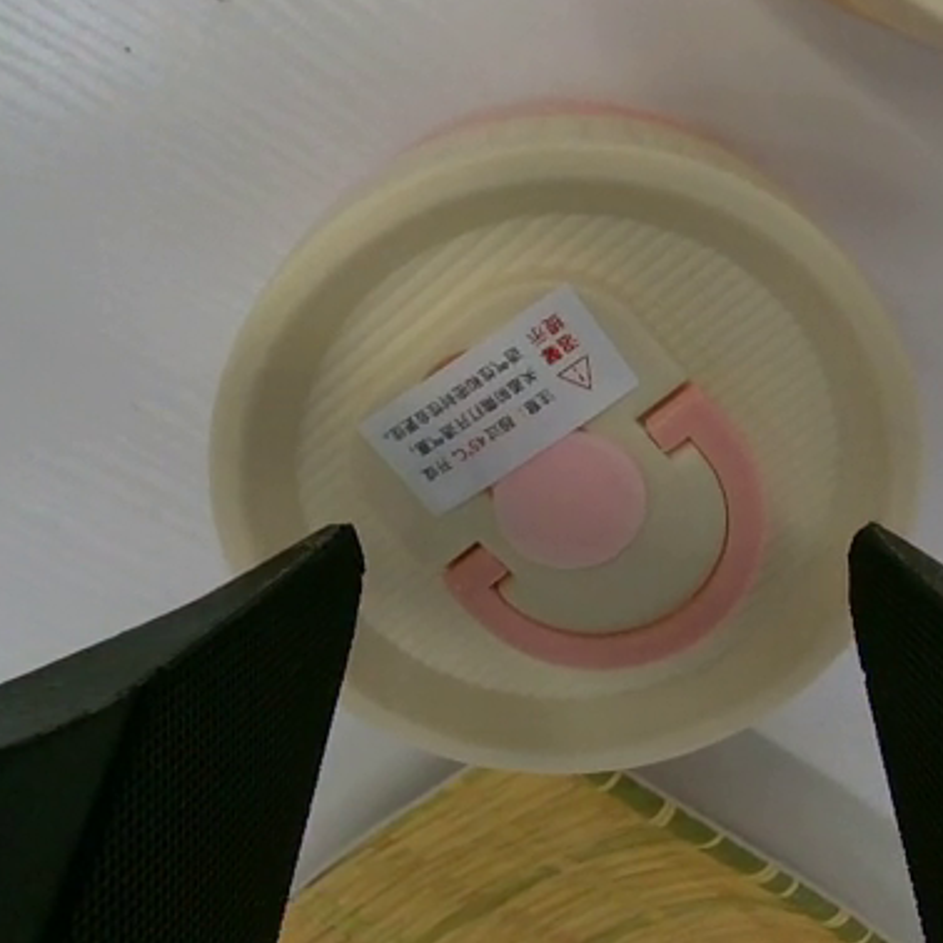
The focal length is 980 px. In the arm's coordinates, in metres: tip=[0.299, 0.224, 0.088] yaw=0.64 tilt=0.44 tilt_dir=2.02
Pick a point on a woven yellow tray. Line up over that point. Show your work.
Woven yellow tray: pixel (515, 889)
Spot straight below the gripper: (589, 517)
Error right in the picture: about -0.016 m
Error up in the picture: about -0.140 m
Picture right, in the arm's axes = (cos(yaw), sin(yaw)) = (cos(0.64), sin(0.64)) = (0.802, 0.597)
Picture up, in the arm's axes = (-sin(yaw), cos(yaw)) = (-0.597, 0.802)
Move = error right * picture right + error up * picture up = -0.016 * (0.802, 0.597) + (-0.140) * (-0.597, 0.802) = (0.071, -0.122) m
Target = tip + move = (0.299, 0.224) + (0.071, -0.122) = (0.370, 0.102) m
Distance to move = sqrt(0.071^2 + (-0.122)^2) = 0.141 m
Already lined up (within 0.02 m)? 0.141 >= 0.02, so no
